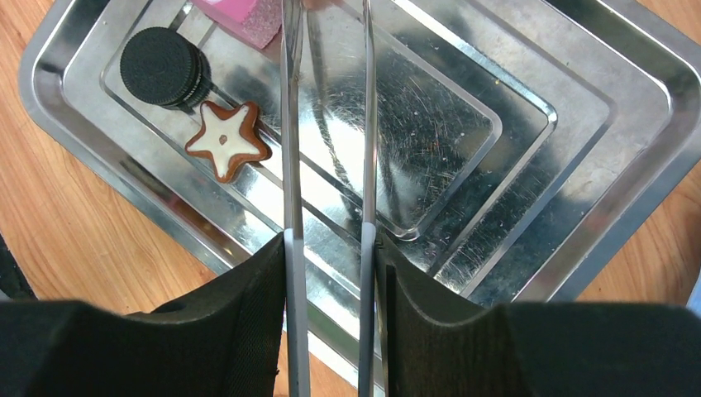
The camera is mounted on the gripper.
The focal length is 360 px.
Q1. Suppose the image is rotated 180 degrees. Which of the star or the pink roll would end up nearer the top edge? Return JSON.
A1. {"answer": "the star"}

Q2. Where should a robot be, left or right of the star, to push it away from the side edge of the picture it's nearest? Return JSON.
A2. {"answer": "left"}

